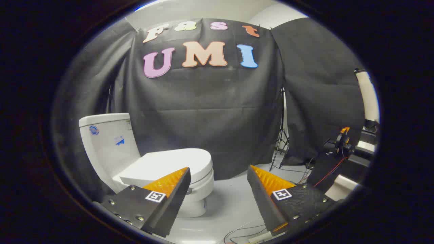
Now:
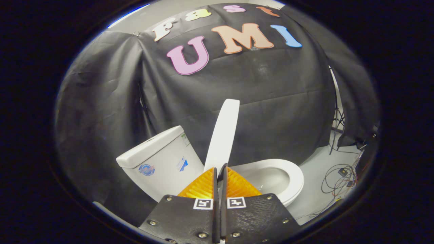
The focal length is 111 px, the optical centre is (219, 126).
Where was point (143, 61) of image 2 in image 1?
[126, 57]
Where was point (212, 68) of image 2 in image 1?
[169, 76]
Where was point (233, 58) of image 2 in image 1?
[187, 71]
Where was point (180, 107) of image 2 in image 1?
[136, 103]
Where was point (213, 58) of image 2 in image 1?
[172, 68]
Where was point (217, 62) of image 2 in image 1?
[174, 72]
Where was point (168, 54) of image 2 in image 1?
[144, 57]
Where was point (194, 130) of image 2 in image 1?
[141, 124]
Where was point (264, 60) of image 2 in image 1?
[213, 76]
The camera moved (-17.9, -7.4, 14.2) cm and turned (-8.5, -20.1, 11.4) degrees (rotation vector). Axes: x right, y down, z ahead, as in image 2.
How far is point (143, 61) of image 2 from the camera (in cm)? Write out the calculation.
Same point in image 1: (126, 57)
Lens distortion: too large to triangulate
Estimated depth ≈ 62.9 cm
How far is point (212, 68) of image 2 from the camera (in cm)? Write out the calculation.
Same point in image 1: (169, 76)
Lens distortion: too large to triangulate
Estimated depth ≈ 64.4 cm
